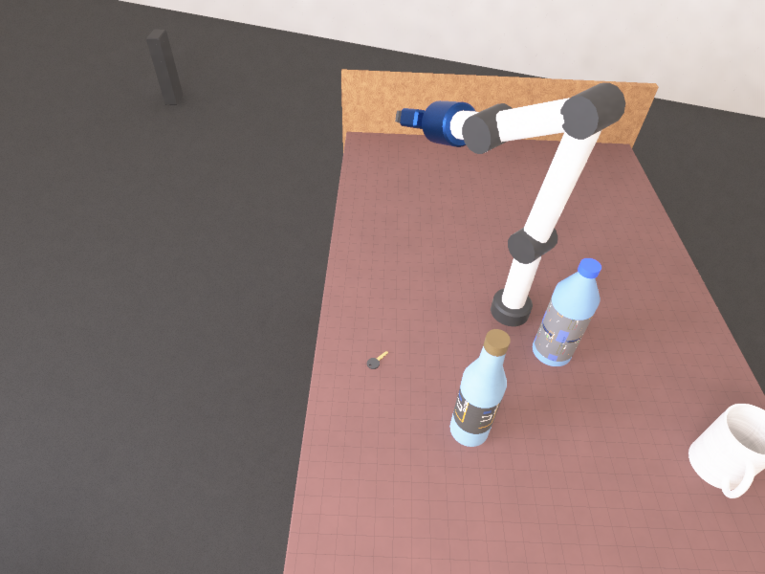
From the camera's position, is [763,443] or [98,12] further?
[98,12]

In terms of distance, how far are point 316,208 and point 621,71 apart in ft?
6.385

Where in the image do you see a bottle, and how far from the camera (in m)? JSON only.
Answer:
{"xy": [568, 315], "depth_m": 0.804}

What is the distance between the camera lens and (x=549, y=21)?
9.272 feet

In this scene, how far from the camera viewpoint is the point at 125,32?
10.773ft

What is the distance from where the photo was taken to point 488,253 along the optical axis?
3.561 feet

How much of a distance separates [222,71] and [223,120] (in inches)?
21.40

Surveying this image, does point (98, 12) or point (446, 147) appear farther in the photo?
point (98, 12)

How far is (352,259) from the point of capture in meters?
1.061

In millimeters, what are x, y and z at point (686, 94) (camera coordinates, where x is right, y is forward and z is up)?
(1658, 2847, 1052)

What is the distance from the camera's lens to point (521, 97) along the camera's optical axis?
1308mm

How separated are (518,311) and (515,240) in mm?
159

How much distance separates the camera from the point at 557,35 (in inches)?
112.68

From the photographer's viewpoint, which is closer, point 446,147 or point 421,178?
point 421,178

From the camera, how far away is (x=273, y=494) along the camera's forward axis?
135.3 cm

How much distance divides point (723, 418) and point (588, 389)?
0.195 m

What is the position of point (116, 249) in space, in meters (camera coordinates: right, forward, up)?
(-0.998, 1.952, 0.141)

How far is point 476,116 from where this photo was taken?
0.713 m
